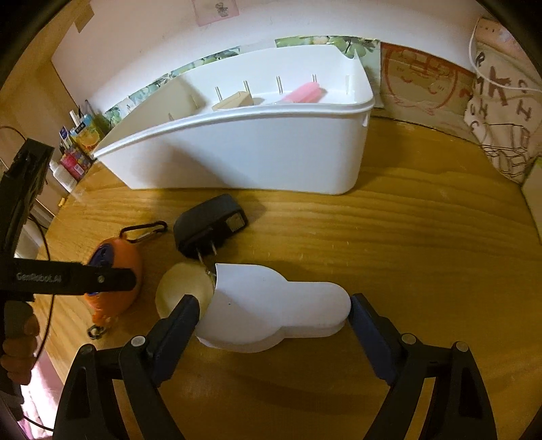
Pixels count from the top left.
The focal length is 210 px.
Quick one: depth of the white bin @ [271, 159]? 14.3 cm
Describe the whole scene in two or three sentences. A black gripper reaches over a wooden table with a white, rounded object between its jaws. Nearby are a black object, a pale yellow round object and an orange object, with part of another black device at the left edge. A large white bin stands further back on the table, and patterned fabric is visible behind it.
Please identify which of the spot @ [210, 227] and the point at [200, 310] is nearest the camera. The point at [200, 310]
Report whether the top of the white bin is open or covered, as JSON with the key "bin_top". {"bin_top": "open"}
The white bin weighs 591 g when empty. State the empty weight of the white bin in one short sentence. The white bin weighs 591 g when empty.
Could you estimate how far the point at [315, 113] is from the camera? 9.6 cm
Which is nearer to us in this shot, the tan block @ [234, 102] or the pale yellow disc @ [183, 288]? The pale yellow disc
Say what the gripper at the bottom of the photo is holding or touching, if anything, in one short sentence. The gripper has a smooth, white, rounded object between its black jaws.
